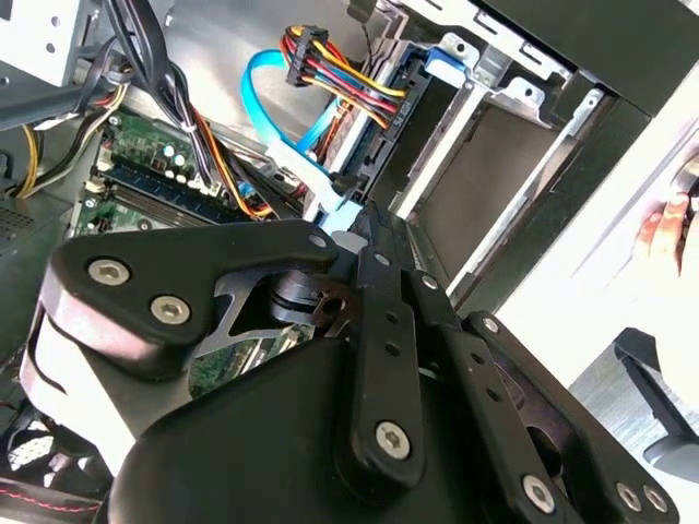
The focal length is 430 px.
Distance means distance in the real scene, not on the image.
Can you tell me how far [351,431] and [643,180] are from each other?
16.34 inches

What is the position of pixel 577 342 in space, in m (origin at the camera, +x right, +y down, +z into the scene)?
(0.241, 0.087, 0.453)

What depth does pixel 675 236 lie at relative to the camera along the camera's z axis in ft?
1.178

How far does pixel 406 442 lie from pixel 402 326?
3.0cm

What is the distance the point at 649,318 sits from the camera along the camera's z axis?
432 mm

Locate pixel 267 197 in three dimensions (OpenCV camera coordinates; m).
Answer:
(-0.054, -0.042, 0.287)

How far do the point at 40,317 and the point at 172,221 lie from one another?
0.953ft

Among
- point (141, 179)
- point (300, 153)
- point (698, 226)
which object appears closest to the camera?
point (300, 153)

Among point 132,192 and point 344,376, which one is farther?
point 132,192

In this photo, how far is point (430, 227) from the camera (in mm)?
329

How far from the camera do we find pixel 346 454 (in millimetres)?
62

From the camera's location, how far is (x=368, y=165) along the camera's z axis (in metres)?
0.199

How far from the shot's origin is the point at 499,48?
16.5 centimetres

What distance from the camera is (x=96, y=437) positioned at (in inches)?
2.72

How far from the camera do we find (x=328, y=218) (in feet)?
0.682

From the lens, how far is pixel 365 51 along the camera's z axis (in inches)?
12.26

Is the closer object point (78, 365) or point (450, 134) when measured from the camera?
point (78, 365)

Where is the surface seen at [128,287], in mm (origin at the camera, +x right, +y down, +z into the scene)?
(-36, 5, 71)

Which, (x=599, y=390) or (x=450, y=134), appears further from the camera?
(x=599, y=390)

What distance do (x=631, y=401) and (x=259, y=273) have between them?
206.2 cm

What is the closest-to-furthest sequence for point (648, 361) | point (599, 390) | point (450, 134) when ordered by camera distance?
1. point (450, 134)
2. point (648, 361)
3. point (599, 390)

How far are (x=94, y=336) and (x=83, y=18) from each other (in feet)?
0.516

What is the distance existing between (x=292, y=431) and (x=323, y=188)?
0.106m
